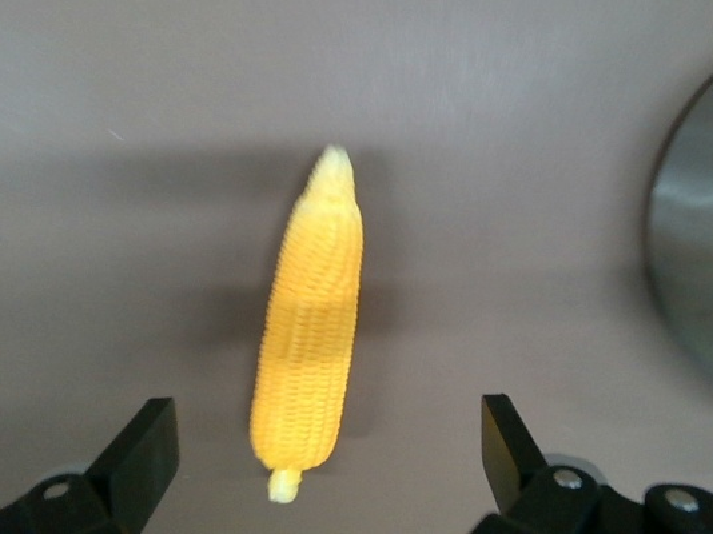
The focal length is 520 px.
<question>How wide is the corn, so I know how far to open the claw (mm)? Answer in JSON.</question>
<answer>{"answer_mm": 46}</answer>
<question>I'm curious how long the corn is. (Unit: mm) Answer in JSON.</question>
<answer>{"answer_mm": 203}</answer>
